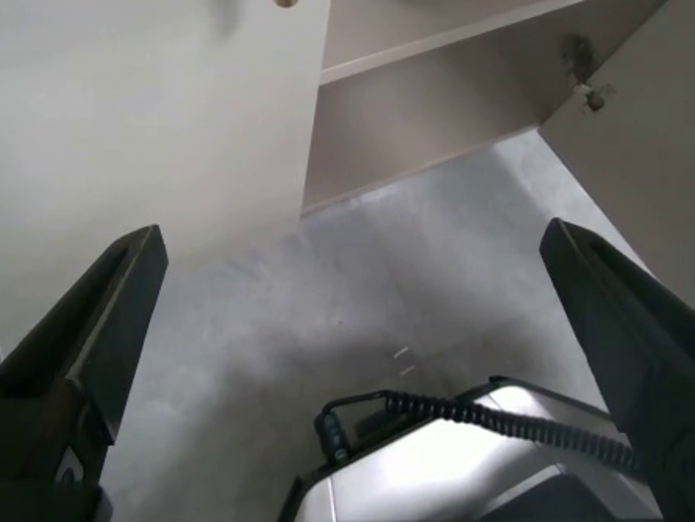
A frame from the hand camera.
1. How far from the camera would you say the surface at <319, 318> is?
About 0.742m.
2. How far is the surface at <217, 368> from where the picture was taken?
About 0.705m.
3. How far away does the surface at <147, 429> sit from the point where this was shot?
About 0.675m.
4. Next: depth of the surface at <619, 152> minus depth of the surface at <238, 144>.
About 0.260m.
